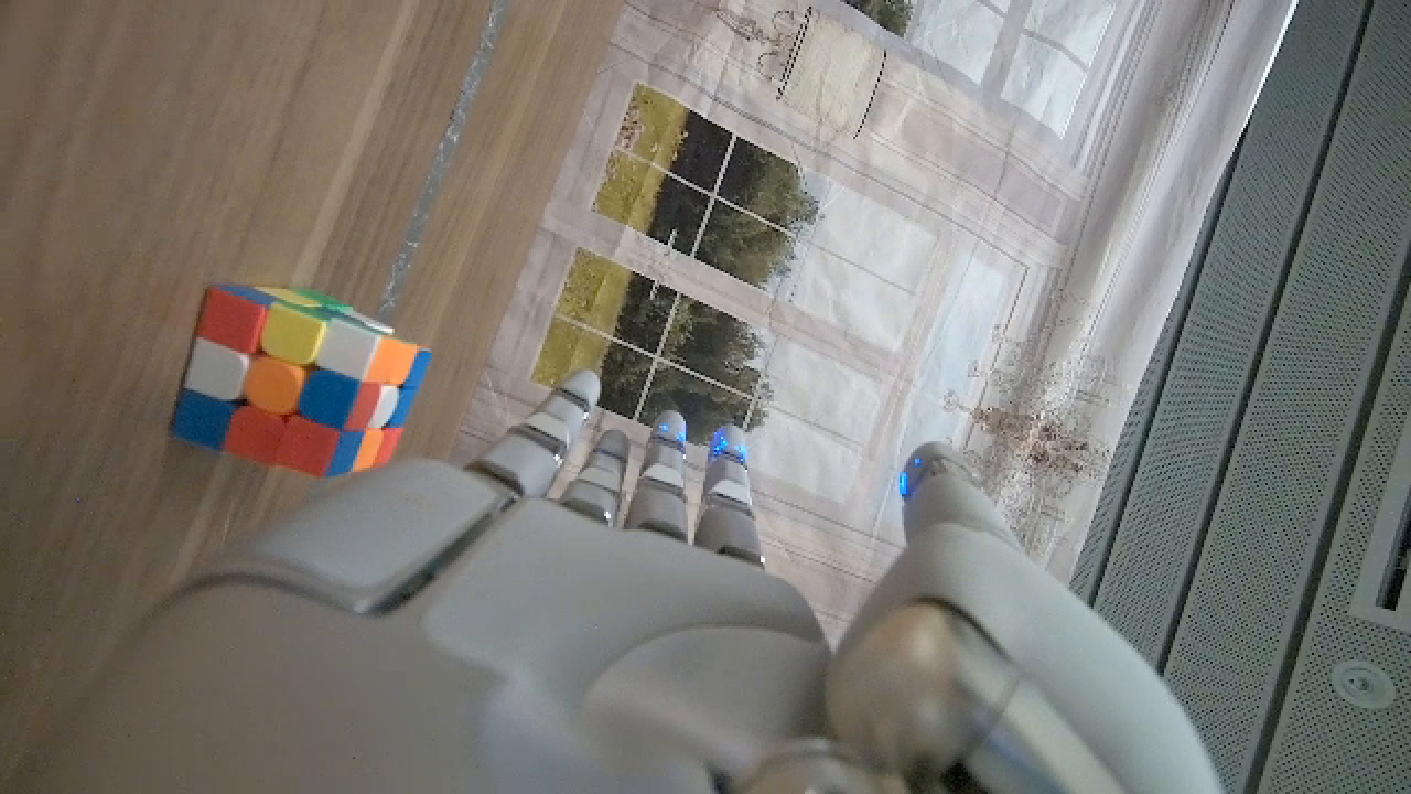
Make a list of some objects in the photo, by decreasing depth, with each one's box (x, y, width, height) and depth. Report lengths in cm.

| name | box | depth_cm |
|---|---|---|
| grey perforated metal panel | [1094, 2, 268, 666] | 129.5 |
| printed window backdrop curtain | [456, 0, 836, 637] | 62.1 |
| colorful rubik's cube | [172, 285, 258, 191] | 18.4 |

